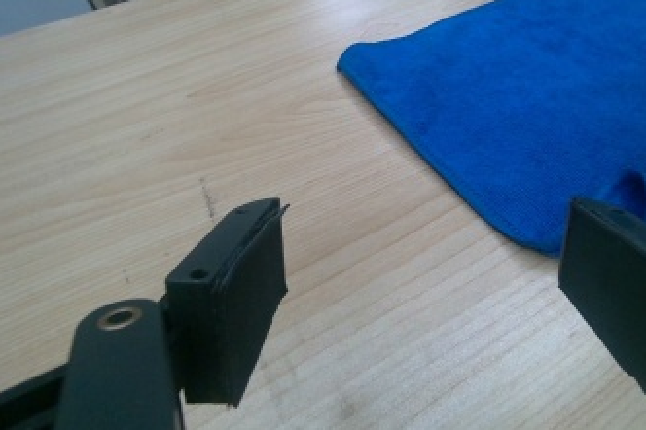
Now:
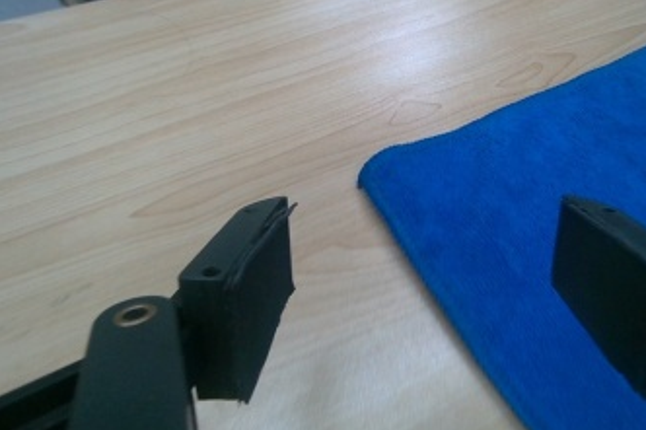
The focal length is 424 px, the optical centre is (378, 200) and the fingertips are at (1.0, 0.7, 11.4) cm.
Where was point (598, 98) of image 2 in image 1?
[516, 8]
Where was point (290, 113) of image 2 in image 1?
[292, 38]
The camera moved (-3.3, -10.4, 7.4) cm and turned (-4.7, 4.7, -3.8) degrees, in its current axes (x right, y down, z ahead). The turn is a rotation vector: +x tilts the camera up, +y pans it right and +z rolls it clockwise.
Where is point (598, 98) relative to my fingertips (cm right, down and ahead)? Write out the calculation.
Same point in image 1: (516, 8)
Lens distortion: small
Corrected for the turn = (516, 8) rotated by (4.7, -4.7, 3.8) degrees = (497, -21)
Shift in y = -21 − 98 = -119 px
Pixels from centre = -21 − 200 = -221 px
Depth = (focal length × move down − pixels from centre × move ahead) / shift = (424 × (-10.4) − (-221) × 7.4) / (-119) = (-4409.6 − (-1635.4)) / (-119) = -2774.2 / (-119) = 23.3 cm
Right of the camera = (x − centre x) × depth / focal length = (598 − 378) × 23.3 / 424 = 12.1 cm
Down from the camera = (y − centre y) × depth / focal length = (98 − 200) × 23.3 / 424 = -5.6 cm
From the fingertips = (right, down, depth) − fingertips = (12.1, -5.6, 23.3) − (1.0, 0.7, 11.4) = (11.1, -6.3, 11.9) cm
Is that point where the fingertips would close? no
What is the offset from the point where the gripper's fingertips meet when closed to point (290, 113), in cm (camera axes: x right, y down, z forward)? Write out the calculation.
Same point in image 1: (292, 38)
Lens distortion: small
Corrected for the turn = (292, 38) rotated by (4.7, -4.7, 3.8) degrees = (264, -14)
Shift in y = -14 − 113 = -127 px
Pixels from centre = -14 − 200 = -214 px
Depth = (focal length × move down − pixels from centre × move ahead) / shift = (424 × (-10.4) − (-214) × 7.4) / (-127) = (-4409.6 − (-1583.6)) / (-127) = -2826 / (-127) = 22.3 cm
Right of the camera = (x − centre x) × depth / focal length = (290 − 378) × 22.3 / 424 = -4.6 cm
Down from the camera = (y − centre y) × depth / focal length = (113 − 200) × 22.3 / 424 = -4.6 cm
From the fingertips = (right, down, depth) − fingertips = (-4.6, -4.6, 22.3) − (1.0, 0.7, 11.4) = (-5.6, -5.3, 10.9) cm
Is that point where the fingertips would close? no
